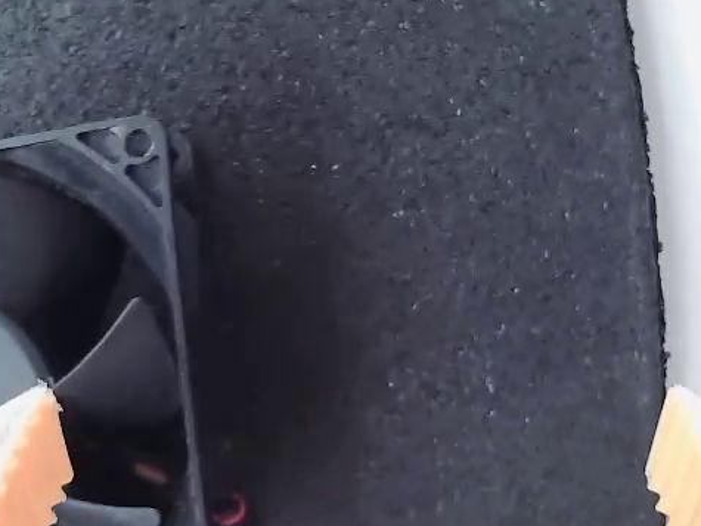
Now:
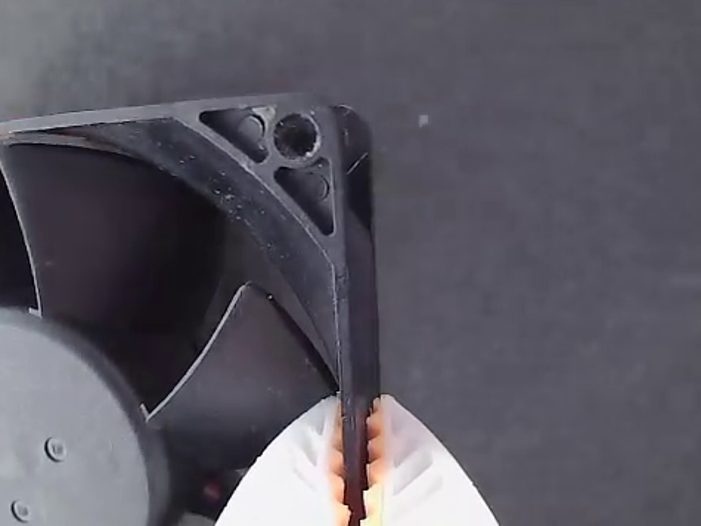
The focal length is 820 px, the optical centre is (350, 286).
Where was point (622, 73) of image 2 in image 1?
out of view
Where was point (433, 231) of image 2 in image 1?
out of view
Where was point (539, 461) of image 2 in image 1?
out of view
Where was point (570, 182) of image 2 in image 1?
out of view
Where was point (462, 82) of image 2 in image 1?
out of view
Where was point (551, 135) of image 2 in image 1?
out of view
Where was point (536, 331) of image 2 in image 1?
out of view
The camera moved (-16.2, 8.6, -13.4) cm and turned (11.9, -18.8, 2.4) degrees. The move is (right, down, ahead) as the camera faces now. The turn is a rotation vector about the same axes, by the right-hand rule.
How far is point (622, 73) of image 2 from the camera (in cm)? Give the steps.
Match in image 1: out of view, so can't triangulate
Depth by eye ≈ 31.8 cm
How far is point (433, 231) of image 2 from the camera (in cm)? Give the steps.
Match in image 1: out of view, so can't triangulate
Depth by eye ≈ 33.4 cm
